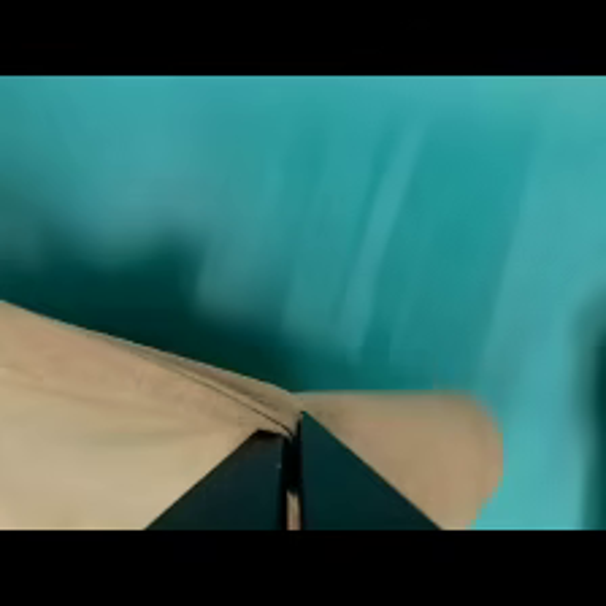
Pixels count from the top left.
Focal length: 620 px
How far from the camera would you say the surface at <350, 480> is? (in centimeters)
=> 12.5 cm
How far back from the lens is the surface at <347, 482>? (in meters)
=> 0.124 m
